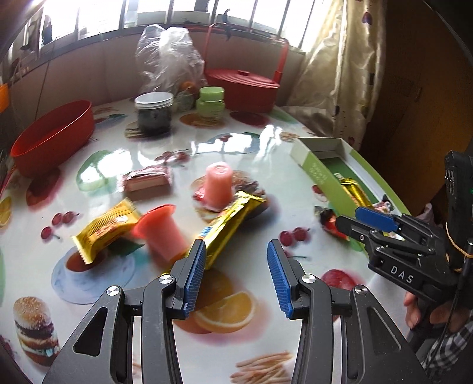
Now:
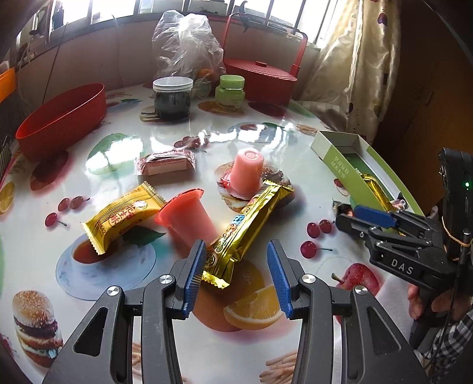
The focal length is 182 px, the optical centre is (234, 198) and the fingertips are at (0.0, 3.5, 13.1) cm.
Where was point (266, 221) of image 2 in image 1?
[235, 232]
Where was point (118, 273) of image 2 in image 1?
[104, 280]
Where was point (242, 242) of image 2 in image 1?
[208, 253]
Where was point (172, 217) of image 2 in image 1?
[146, 231]
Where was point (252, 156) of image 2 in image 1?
[221, 170]
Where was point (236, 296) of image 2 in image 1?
[207, 302]
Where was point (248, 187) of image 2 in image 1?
[220, 199]
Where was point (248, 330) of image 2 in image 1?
[218, 333]
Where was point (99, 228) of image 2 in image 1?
[86, 240]
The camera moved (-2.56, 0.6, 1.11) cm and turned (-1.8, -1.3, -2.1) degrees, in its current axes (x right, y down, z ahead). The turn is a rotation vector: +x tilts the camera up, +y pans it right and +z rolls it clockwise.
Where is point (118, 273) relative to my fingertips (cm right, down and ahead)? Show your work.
Match in image 1: (104, 280)
Lens distortion: too large to triangulate
Estimated depth ≈ 11.8 cm
Right of the camera ≈ -9.5 cm
Down from the camera ≈ 6.2 cm
Offset = (right, down, depth) − fingertips = (-9.5, 6.2, 11.8) − (0.0, 3.5, 13.1) = (-9.5, 2.7, -1.3) cm
If I closed now, would that point be between the fingertips? no
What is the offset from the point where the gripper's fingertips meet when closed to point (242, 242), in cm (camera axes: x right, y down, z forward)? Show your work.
Match in image 1: (208, 253)
Lens distortion: too large to triangulate
Estimated depth ≈ 13.5 cm
Right of the camera = (x − centre x) × depth / focal length = (242 − 234) × 13.5 / 182 = 0.6 cm
Down from the camera = (y − centre y) × depth / focal length = (242 − 198) × 13.5 / 182 = 3.3 cm
Offset = (right, down, depth) − fingertips = (0.6, 3.3, 13.5) − (0.0, 3.5, 13.1) = (0.6, -0.2, 0.4) cm
If I closed now, would that point be between the fingertips? yes
